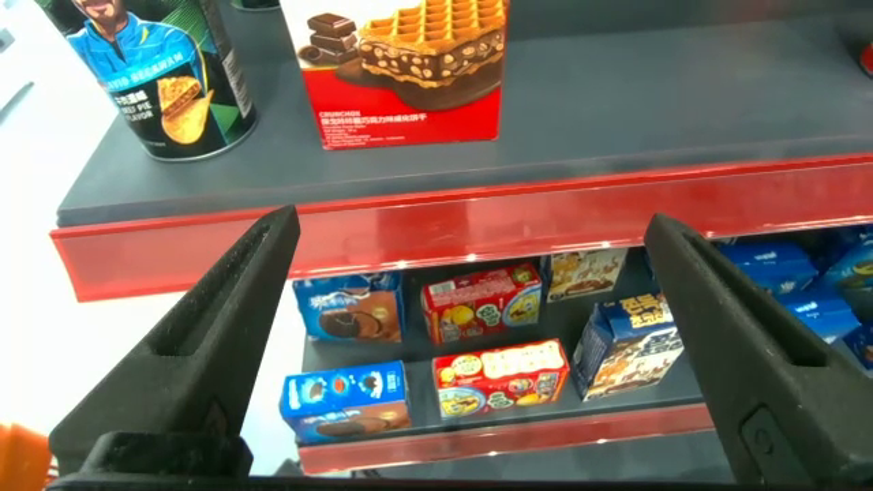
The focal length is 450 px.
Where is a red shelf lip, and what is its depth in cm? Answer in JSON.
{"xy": [602, 428], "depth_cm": 54.8}
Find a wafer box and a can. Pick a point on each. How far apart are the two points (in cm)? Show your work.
Wafer box: at (401, 59), depth ~ 20.2 cm
Can: at (153, 47), depth ~ 19.5 cm
Gap in the image plane ~ 10.9 cm
Depth gap = 20.2 - 19.5 = 0.7 cm
Distance = sqrt(gap in the image plane**2 + depth gap**2) = sqrt(10.9**2 + 0.7**2) = 10.9 cm
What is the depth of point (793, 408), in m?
0.07
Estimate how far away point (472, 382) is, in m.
0.48
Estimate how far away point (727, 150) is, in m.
0.23
